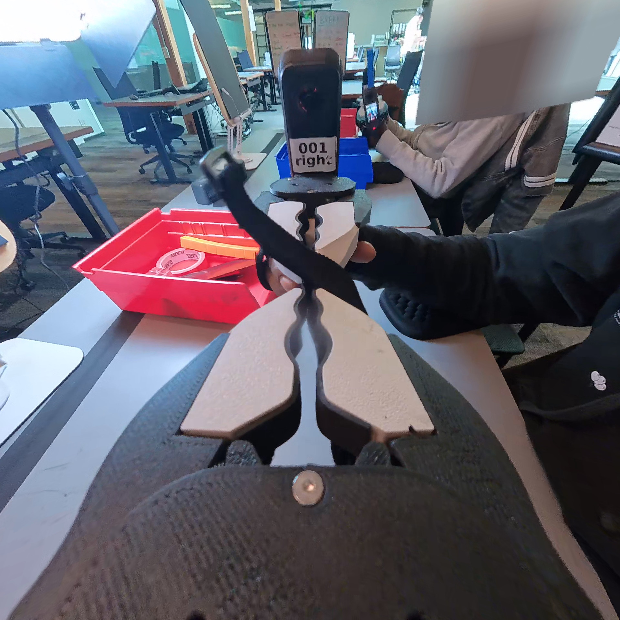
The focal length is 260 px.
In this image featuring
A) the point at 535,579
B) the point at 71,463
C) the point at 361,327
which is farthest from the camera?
the point at 71,463

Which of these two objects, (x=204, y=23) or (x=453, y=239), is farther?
(x=204, y=23)

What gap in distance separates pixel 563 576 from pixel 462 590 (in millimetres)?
20

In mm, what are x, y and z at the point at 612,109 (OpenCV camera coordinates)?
(554, -367, 477)

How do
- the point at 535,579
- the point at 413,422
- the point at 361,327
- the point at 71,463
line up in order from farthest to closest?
1. the point at 71,463
2. the point at 361,327
3. the point at 413,422
4. the point at 535,579

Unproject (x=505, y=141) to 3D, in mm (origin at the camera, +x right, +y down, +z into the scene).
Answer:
(583, -502, 774)

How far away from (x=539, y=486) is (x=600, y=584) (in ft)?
0.223

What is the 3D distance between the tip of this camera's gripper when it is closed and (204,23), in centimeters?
116.1

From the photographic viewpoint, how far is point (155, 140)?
2780 mm

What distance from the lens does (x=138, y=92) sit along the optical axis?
114.35 inches

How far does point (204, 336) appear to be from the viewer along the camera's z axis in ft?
1.384

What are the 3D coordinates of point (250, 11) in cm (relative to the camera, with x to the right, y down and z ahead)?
(-113.3, -568.4, 494.7)

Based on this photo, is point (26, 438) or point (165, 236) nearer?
point (26, 438)

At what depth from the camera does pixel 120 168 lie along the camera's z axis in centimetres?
349.6

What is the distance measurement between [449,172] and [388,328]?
2.259ft

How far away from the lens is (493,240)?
352mm

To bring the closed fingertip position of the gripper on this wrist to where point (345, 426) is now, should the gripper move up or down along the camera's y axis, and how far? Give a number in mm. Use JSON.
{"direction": "down", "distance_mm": 40}

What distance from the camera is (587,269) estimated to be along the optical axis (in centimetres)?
28.6

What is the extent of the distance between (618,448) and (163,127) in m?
4.066

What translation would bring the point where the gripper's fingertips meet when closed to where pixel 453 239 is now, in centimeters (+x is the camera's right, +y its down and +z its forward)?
(19.3, -8.5, 20.4)

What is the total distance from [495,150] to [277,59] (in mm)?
1872

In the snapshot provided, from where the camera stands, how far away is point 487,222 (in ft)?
6.239

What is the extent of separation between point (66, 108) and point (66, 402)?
633.0 centimetres

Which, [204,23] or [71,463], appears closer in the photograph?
[71,463]

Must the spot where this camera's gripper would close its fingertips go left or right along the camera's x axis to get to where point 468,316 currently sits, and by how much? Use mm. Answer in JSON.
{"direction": "right", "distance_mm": 235}

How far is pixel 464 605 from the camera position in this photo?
3.7cm

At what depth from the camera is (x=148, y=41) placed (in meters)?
4.033
